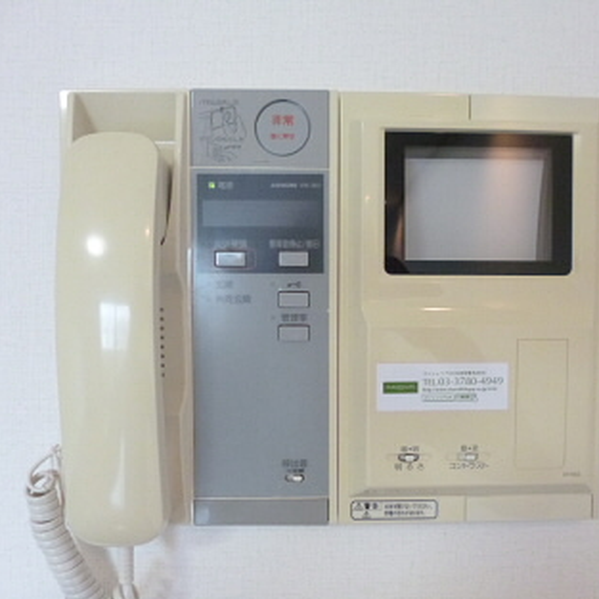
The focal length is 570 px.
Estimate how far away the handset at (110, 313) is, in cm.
29.1
